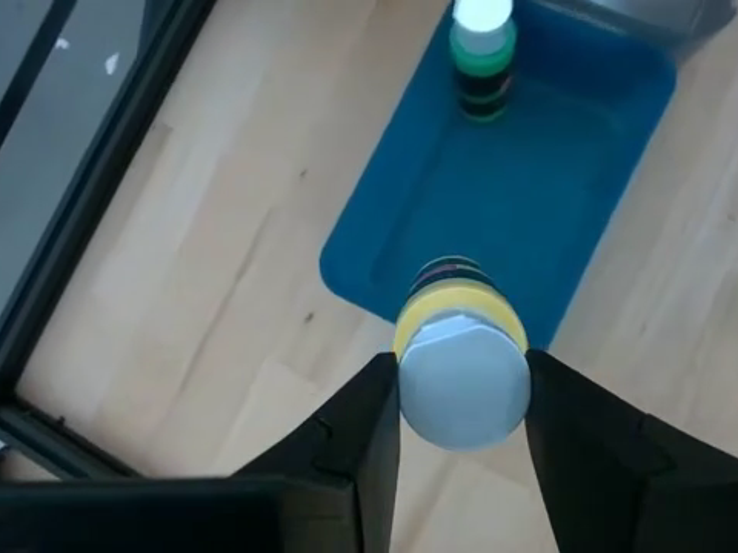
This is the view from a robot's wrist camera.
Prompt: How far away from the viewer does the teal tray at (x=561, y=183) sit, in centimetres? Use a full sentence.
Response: Seen from the camera, the teal tray at (x=561, y=183) lies at a depth of 30.5 cm.

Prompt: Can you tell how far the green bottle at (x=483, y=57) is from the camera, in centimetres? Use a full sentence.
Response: Seen from the camera, the green bottle at (x=483, y=57) lies at a depth of 24.6 cm.

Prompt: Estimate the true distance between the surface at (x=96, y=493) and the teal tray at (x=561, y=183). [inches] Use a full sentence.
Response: distance from the surface at (x=96, y=493) to the teal tray at (x=561, y=183) is roughly 12.3 in

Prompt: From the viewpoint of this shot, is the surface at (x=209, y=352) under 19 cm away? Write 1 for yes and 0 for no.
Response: 0

